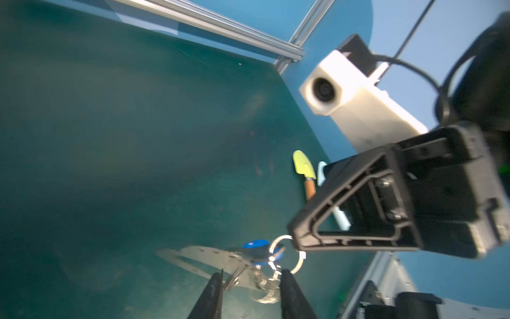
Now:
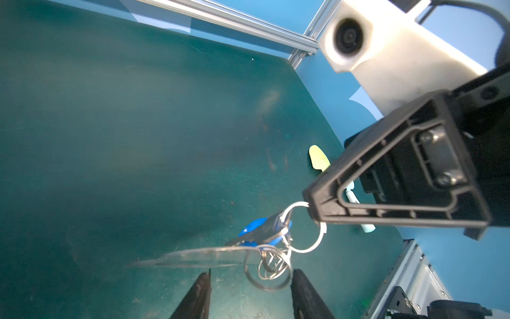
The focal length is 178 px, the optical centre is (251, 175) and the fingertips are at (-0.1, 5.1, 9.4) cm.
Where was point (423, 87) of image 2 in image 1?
[382, 133]
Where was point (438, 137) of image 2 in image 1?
[388, 183]
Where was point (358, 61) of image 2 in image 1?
[332, 109]
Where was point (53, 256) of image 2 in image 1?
[41, 268]
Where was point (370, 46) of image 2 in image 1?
[341, 102]
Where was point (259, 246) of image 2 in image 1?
[252, 263]
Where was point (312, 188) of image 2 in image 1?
[294, 224]
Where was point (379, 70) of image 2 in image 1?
[349, 115]
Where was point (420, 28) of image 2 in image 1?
[378, 91]
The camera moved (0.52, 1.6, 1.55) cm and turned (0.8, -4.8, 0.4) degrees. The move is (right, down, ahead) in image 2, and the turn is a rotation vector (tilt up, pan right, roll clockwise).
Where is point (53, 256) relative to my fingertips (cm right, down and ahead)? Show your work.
Match in image 1: (41, 268)
Lens distortion: small
With the camera's turn undone = (41, 268) rotated by (-0.8, 4.8, -0.4) degrees = (73, 264)
Parallax in x = 73 - 53 = 20 px
Pixels from centre = 73 - 251 = -178 px
Depth = (focal length · move right - pixels from centre · move ahead) / parallax = (178 · 0.52 - (-178) · 1.55) / 20 = (92.56 - (-275.9)) / 20 = 368.46 / 20 = 18.4 cm
Right of the camera ≈ -20.5 cm
Down from the camera ≈ 7.7 cm
From the fingertips = (right, down, depth) - fingertips = (-20.5, 7.7, 18.4) - (-0.1, 5.1, 9.4) = (-20.4, 2.6, 9.0) cm
Would closing now pinch that exact spot? no
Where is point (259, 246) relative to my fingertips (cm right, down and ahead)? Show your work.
Match in image 1: (252, 263)
Lens distortion: small, but non-square pixels can throw off triangulation
Depth by eye ≈ 9.2 cm
Right of the camera ≈ 0.4 cm
Down from the camera ≈ 3.4 cm
From the fingertips = (right, down, depth) - fingertips = (0.4, 3.4, 9.2) - (-0.1, 5.1, 9.4) = (0.5, -1.7, -0.2) cm
Would closing now pinch that exact spot? maybe
